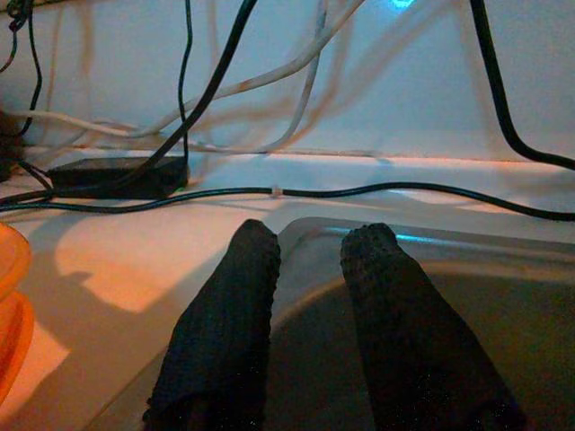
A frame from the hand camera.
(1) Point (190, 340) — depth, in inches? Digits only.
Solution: 2.5
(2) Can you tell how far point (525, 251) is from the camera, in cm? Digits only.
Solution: 22.2
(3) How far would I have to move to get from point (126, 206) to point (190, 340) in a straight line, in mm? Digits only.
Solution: 310
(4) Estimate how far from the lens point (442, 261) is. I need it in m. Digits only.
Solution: 0.221
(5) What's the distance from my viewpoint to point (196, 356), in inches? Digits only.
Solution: 2.4
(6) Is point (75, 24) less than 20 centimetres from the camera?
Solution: no
